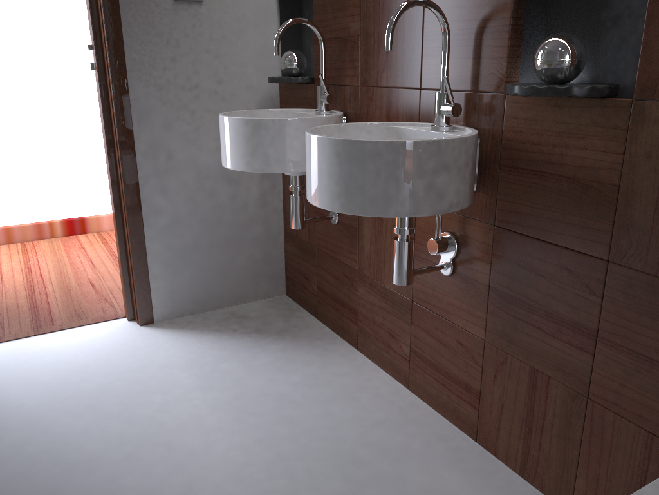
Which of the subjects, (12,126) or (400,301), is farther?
(12,126)

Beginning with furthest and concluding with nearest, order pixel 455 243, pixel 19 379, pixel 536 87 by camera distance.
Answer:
pixel 19 379, pixel 455 243, pixel 536 87

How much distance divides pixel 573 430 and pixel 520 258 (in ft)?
1.34

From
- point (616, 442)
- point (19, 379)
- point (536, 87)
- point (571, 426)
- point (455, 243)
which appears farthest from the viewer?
point (19, 379)

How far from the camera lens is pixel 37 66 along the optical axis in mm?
3297

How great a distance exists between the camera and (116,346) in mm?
2185

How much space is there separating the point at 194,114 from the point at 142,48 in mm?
298

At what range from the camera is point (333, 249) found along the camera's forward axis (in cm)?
218

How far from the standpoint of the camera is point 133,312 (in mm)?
2402

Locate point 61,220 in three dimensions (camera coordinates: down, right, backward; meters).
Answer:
(-0.17, -1.67, -3.55)

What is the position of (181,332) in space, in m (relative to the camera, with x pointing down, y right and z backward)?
(0.34, -0.60, -2.30)

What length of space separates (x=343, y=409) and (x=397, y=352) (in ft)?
0.88

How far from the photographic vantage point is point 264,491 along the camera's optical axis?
1.43 meters

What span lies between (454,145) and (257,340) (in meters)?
1.27

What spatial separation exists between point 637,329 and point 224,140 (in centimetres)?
129

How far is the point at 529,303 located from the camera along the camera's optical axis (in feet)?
4.46

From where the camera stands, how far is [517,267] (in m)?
1.38

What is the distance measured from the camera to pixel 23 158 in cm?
338

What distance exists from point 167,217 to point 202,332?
48 cm

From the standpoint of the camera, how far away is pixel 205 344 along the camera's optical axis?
2195 millimetres

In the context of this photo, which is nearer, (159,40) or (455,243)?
(455,243)

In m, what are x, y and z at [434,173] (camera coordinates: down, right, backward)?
(-0.16, 0.22, -1.23)

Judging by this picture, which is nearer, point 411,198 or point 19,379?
point 411,198
